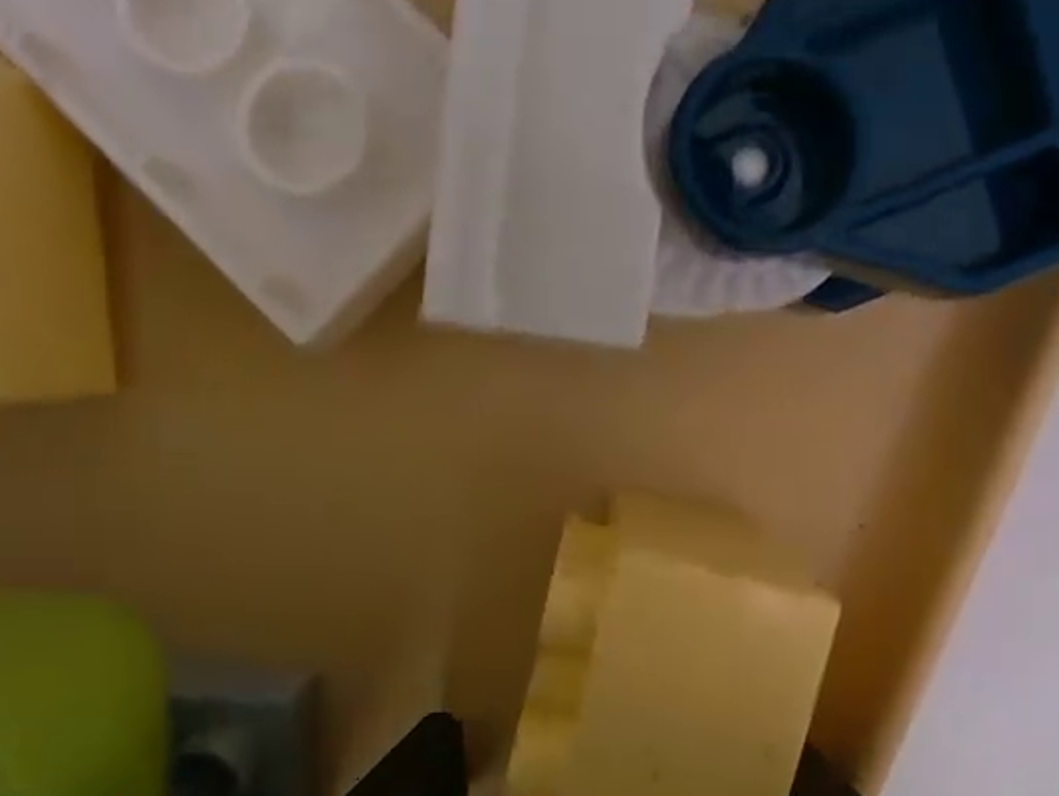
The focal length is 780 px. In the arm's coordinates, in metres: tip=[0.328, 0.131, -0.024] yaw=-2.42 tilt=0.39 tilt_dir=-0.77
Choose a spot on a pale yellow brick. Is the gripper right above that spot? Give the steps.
Pale yellow brick: at (681, 741)
Spot straight below the gripper: (602, 751)
Gap right in the picture ≈ 0.008 m
Gap up in the picture ≈ 0.013 m
Picture right, in the arm's axes = (cos(yaw), sin(yaw)) = (cos(-2.42), sin(-2.42)) = (-0.751, -0.661)
Picture up, in the arm's axes = (-sin(yaw), cos(yaw)) = (0.661, -0.751)
Move = gap right × picture right + gap up × picture up = 0.008 × (-0.751, -0.661) + 0.013 × (0.661, -0.751) = (0.003, -0.015) m
Goal = tip + move = (0.328, 0.131) + (0.003, -0.015) = (0.331, 0.116) m
Length of the move = √(0.003² + (-0.015)²) = 0.015 m
Lined up (within 0.02 m)? 0.015 < 0.02, so yes
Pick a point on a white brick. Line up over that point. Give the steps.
White brick: at (306, 126)
Spot straight below the gripper: (602, 751)
Gap right in the picture ≈ -0.029 m
Gap up in the picture ≈ 0.070 m
Picture right, in the arm's axes = (cos(yaw), sin(yaw)) = (cos(-2.42), sin(-2.42)) = (-0.751, -0.661)
Picture up, in the arm's axes = (-sin(yaw), cos(yaw)) = (0.661, -0.751)
Move = gap right × picture right + gap up × picture up = -0.029 × (-0.751, -0.661) + 0.070 × (0.661, -0.751) = (0.068, -0.033) m
Goal = tip + move = (0.328, 0.131) + (0.068, -0.033) = (0.396, 0.098) m
Length of the move = √(0.068² + (-0.033)²) = 0.076 m
Lined up already (within 0.02 m)? 0.076 ≥ 0.02, so no
